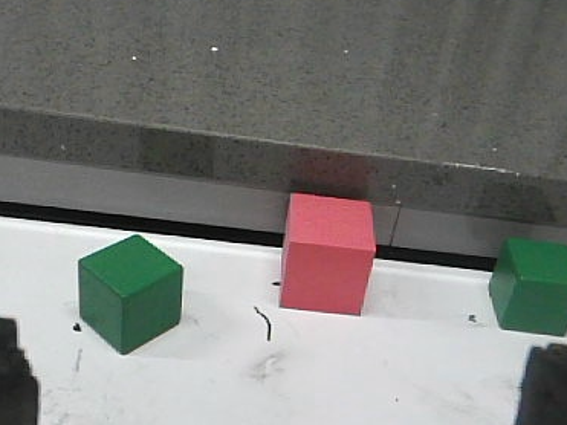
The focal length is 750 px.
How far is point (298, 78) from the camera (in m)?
0.635
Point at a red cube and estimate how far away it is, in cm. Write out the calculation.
Location: (329, 239)
Edges: (322, 311), (334, 197)
Size in pixels = √((334 − 322)² + (311 − 197)²) = 115 px
Real size ≈ 8.3 cm
Depth = focal length × real size / size in pixels = 750 × 8.3 / 115 = 54.1 cm
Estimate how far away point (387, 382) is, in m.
0.488
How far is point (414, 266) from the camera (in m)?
0.595
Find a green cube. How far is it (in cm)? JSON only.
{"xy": [129, 280], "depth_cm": 46.4}
